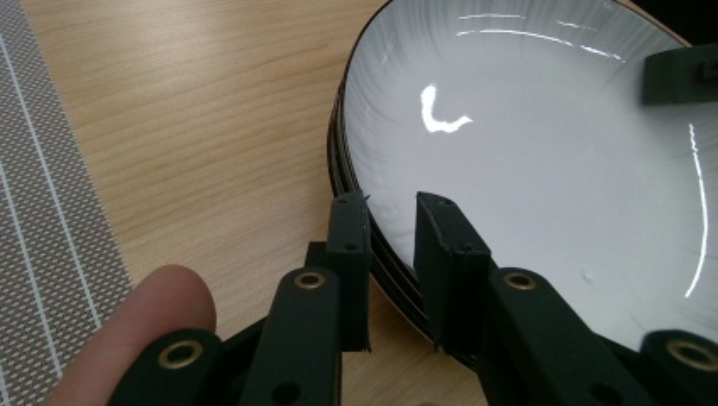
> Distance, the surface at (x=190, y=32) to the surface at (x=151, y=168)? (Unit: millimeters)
around 91mm
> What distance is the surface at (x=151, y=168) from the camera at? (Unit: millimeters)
around 151mm
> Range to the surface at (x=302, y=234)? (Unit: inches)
around 6.0in
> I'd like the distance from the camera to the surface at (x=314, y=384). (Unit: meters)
around 0.048m
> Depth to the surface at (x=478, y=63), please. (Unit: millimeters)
around 186mm
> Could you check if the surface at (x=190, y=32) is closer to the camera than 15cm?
no
